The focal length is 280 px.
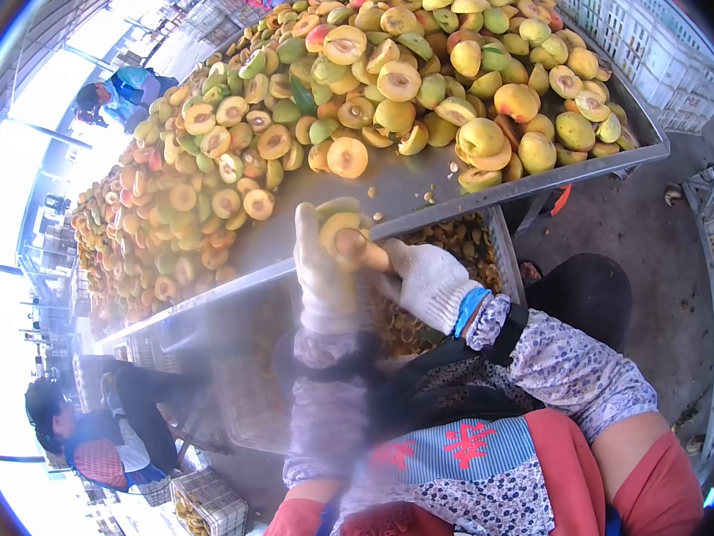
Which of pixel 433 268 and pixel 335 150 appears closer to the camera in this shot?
pixel 433 268

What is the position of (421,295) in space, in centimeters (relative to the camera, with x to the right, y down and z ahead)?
(6.7, 2.8, 27.5)

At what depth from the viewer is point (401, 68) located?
0.302m

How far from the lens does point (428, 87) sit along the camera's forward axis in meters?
0.312

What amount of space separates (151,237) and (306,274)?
1.629 feet

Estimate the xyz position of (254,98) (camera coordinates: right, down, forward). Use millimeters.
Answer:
(-175, -287, 377)

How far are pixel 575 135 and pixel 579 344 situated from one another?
27.0 centimetres

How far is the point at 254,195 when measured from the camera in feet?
1.517

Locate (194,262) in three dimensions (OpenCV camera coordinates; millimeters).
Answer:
(-347, -13, 513)

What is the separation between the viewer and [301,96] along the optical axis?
15.61 inches

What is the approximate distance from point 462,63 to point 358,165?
0.742 ft

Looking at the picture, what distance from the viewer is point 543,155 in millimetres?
264

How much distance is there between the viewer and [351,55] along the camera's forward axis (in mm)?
313

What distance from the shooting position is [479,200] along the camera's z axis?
0.303 m

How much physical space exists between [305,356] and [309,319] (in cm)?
4.1

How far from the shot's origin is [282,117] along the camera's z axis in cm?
42.7

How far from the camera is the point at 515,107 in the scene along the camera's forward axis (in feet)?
0.884

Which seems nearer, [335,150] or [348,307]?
[348,307]

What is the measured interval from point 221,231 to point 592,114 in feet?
2.190

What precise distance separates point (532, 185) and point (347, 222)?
0.764ft
